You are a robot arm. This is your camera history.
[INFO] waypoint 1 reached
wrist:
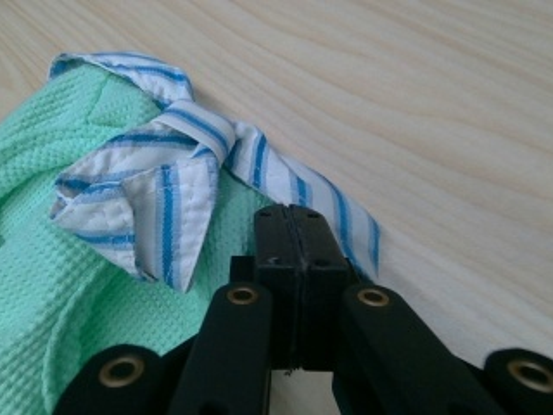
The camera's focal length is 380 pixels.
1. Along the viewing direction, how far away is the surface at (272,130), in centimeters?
about 15 centimeters
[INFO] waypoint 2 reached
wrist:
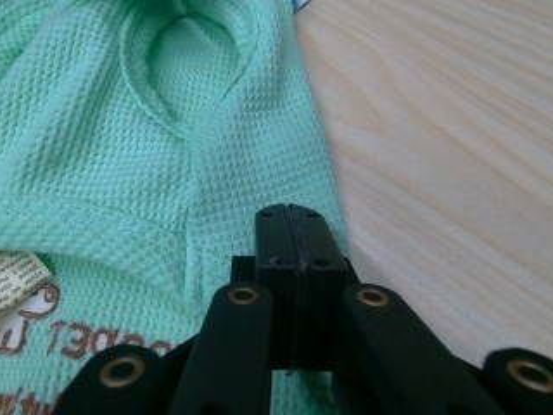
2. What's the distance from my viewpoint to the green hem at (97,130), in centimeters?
about 11 centimeters
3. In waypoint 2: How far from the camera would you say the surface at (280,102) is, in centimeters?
about 12 centimeters
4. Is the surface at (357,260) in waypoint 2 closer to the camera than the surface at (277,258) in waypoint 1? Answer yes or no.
no
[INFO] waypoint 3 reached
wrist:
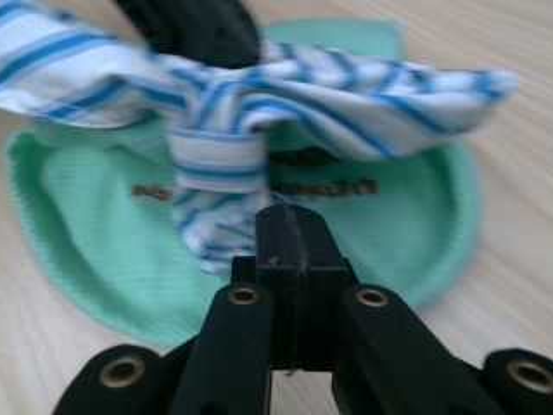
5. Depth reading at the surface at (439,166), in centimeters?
about 15 centimeters
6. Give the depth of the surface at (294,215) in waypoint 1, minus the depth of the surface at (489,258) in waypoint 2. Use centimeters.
-2 centimeters
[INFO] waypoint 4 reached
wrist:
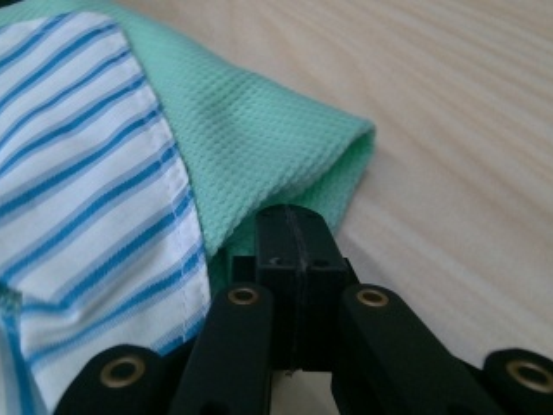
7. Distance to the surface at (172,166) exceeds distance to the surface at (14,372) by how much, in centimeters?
about 3 centimeters
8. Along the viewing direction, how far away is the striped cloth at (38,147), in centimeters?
about 12 centimeters
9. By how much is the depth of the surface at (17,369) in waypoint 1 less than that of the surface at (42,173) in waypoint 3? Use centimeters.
8 centimeters
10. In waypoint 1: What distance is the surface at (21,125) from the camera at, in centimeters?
about 13 centimeters
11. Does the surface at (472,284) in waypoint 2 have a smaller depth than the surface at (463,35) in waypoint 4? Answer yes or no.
yes
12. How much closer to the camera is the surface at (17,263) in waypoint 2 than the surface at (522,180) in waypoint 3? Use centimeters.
6 centimeters
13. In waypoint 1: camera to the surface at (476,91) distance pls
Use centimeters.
about 16 centimeters
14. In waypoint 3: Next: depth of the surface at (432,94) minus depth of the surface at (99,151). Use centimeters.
about -7 centimeters
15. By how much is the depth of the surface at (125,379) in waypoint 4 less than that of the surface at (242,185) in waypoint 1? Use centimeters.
6 centimeters
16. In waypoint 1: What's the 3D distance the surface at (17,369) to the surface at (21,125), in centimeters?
about 9 centimeters
